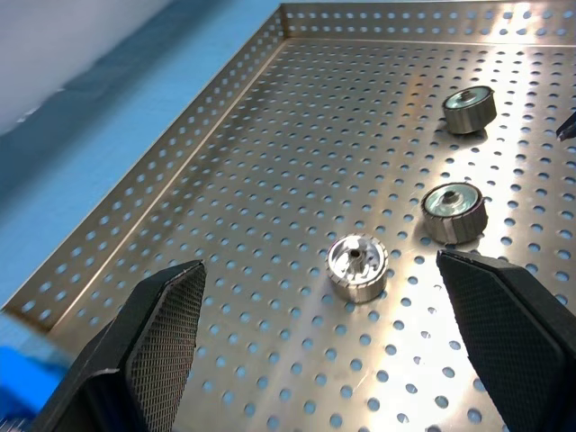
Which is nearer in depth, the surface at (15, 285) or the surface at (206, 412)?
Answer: The surface at (206, 412)
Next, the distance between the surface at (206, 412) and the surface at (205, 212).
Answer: 147 mm
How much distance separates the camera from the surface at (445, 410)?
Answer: 176 mm
